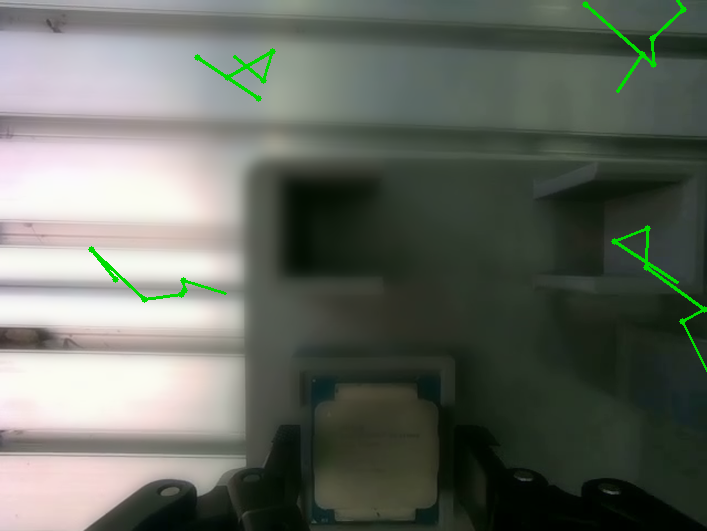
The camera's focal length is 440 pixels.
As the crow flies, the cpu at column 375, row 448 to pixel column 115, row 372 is 0.103 meters.
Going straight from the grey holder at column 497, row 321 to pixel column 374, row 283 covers 0.064 meters.
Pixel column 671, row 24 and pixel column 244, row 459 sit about 0.236 meters from each other.
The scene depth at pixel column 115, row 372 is 0.167 meters.
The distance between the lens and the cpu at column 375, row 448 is 0.149 meters.
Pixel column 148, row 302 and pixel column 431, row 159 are 0.119 meters apart.
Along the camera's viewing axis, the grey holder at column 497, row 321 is 0.163 meters out.
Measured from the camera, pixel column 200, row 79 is 0.164 meters away.
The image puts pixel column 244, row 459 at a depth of 0.168 meters.
